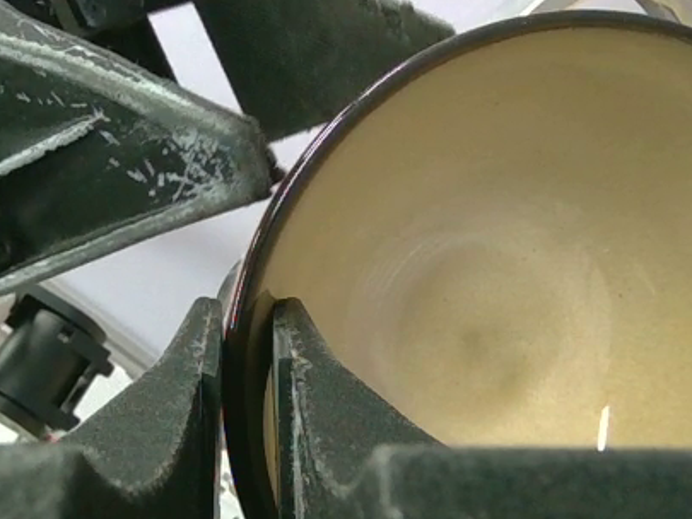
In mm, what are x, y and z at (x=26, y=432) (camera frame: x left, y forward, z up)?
(221, 493, -120)

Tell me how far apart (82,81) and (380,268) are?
0.08 m

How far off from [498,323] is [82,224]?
106 mm

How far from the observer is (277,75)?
0.21 meters

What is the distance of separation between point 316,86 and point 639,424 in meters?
0.12

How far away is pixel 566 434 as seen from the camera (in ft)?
0.64

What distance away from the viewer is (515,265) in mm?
191

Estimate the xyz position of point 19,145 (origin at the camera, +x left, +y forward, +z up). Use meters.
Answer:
(0.063, 0.137, 0.022)

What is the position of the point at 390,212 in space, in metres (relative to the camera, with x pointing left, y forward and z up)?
(-0.009, 0.169, 0.011)

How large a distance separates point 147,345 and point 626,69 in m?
0.82

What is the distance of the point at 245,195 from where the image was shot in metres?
0.12

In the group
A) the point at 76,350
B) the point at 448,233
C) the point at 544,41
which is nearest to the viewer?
the point at 544,41

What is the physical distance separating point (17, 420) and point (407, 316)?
401 millimetres

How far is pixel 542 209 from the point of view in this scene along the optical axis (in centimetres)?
18.8

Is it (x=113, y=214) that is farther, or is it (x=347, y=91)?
(x=347, y=91)

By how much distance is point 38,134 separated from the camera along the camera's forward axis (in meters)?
0.13

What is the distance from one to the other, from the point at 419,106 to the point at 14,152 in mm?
82

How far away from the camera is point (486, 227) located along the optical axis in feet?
0.61

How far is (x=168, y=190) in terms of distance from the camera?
12.2 centimetres

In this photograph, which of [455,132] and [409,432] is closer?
[409,432]

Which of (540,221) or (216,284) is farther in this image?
(216,284)

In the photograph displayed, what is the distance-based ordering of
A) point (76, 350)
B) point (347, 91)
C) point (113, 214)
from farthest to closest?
point (76, 350) → point (347, 91) → point (113, 214)

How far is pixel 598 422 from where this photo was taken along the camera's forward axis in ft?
0.64
